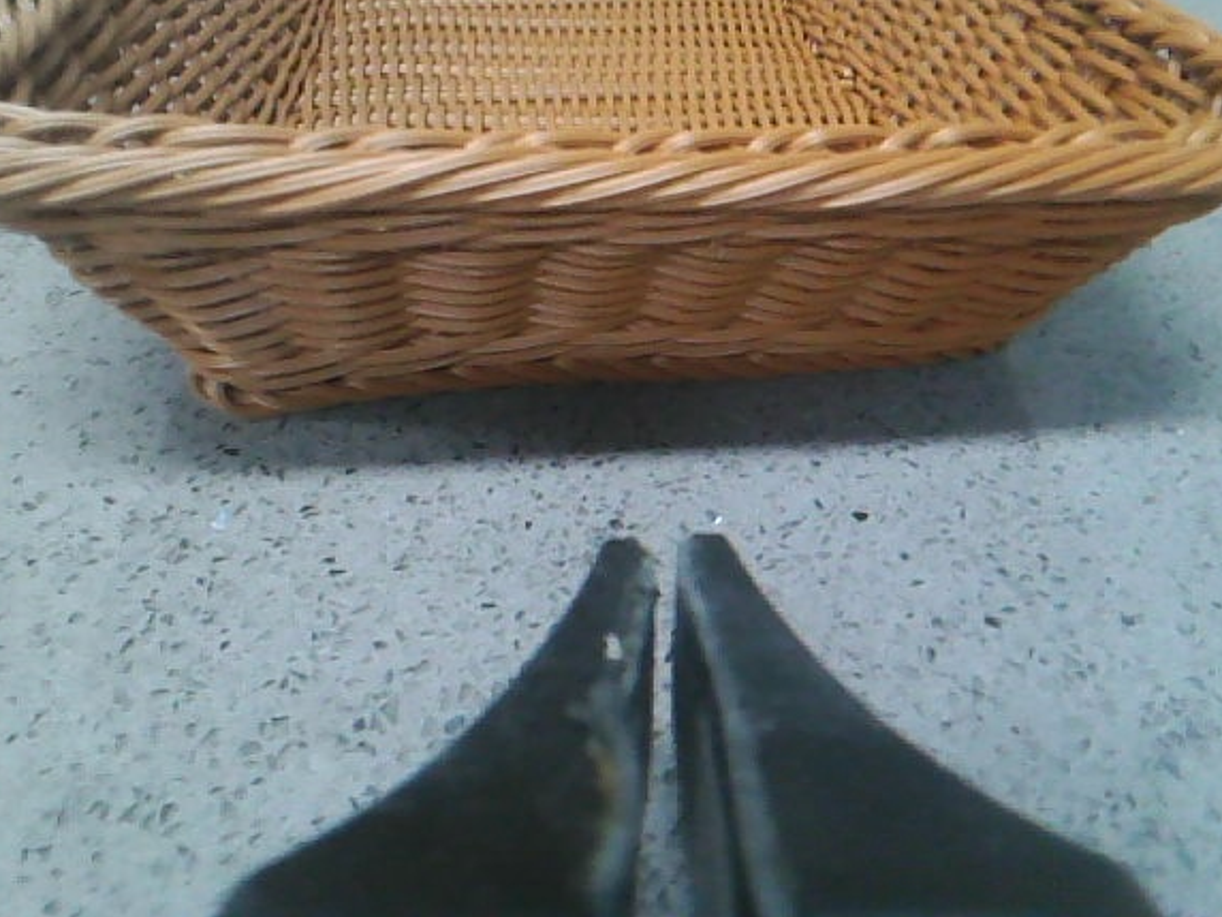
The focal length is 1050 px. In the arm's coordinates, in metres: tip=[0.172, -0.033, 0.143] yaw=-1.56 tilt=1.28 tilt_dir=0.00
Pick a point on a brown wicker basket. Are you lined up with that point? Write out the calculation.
Brown wicker basket: at (372, 144)
Spot straight below the gripper: (632, 847)
Gap right in the image ≈ -0.043 m
Gap up in the image ≈ 0.067 m
Image right, in the arm's axes = (cos(yaw), sin(yaw)) = (cos(-1.56), sin(-1.56)) = (0.011, -1.000)
Image up, in the arm's axes = (-sin(yaw), cos(yaw)) = (1.000, 0.011)
Move = gap right * image right + gap up * image up = -0.043 * (0.011, -1.000) + 0.067 * (1.000, 0.011) = (0.067, 0.044) m
Target = tip + move = (0.172, -0.033) + (0.067, 0.044) = (0.239, 0.011) m
Distance to move = sqrt(0.067^2 + 0.044^2) = 0.080 m
Lined up (within 0.02 m)? 0.080 >= 0.02, so no
